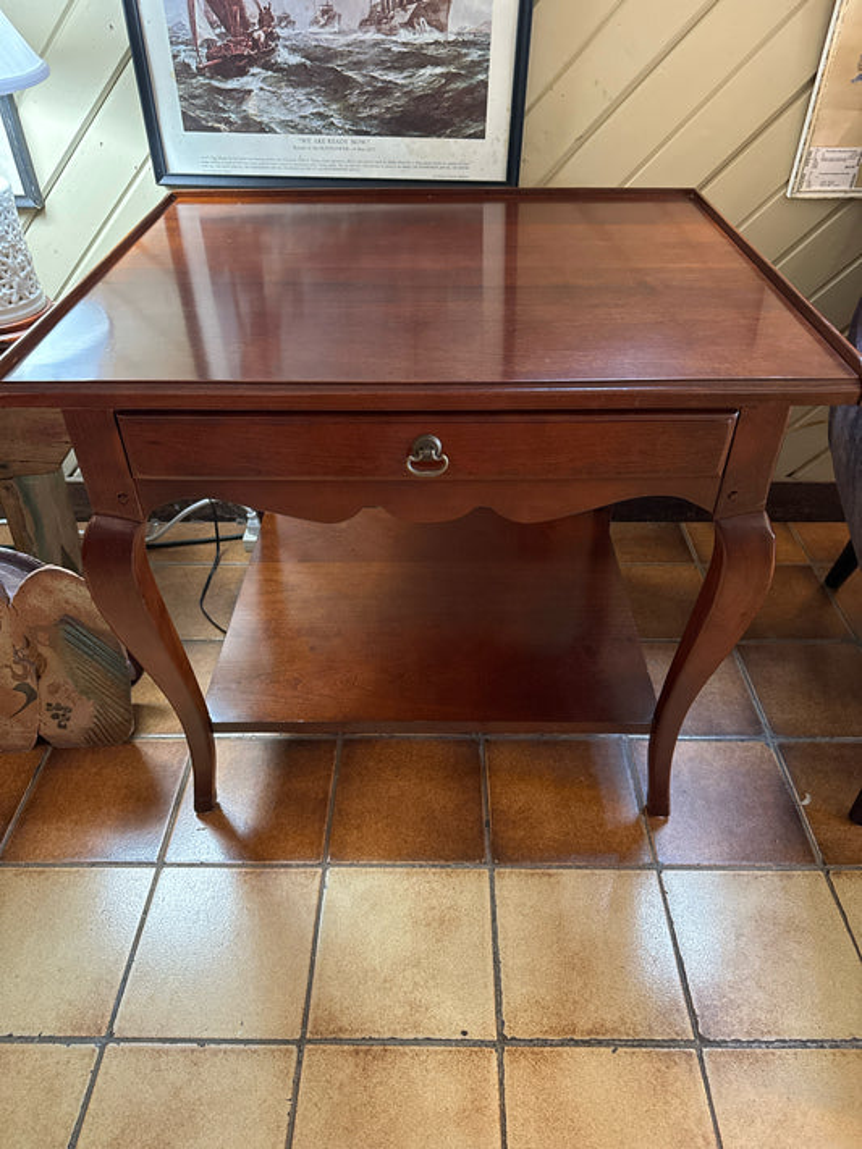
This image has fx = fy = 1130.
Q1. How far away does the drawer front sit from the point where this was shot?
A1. 99.6 centimeters

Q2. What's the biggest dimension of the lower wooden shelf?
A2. 48.9 centimeters

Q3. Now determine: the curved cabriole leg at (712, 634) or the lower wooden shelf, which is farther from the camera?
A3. The lower wooden shelf

